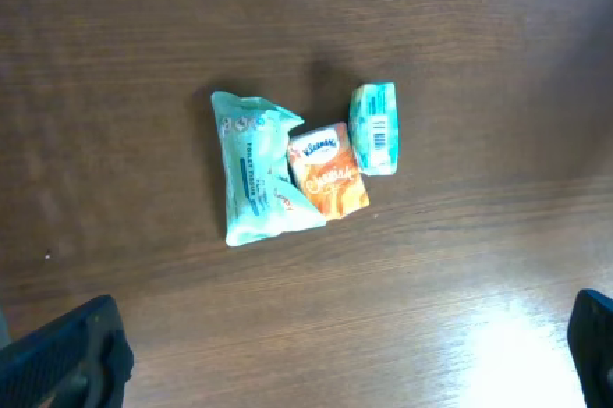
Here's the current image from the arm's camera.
is the crinkled mint-green plastic packet at (272, 210) left of the jaws
Yes.

Would the hand remain short of the crinkled mint-green plastic packet at (272, 210) following a 50cm forward move along its axis?
No.

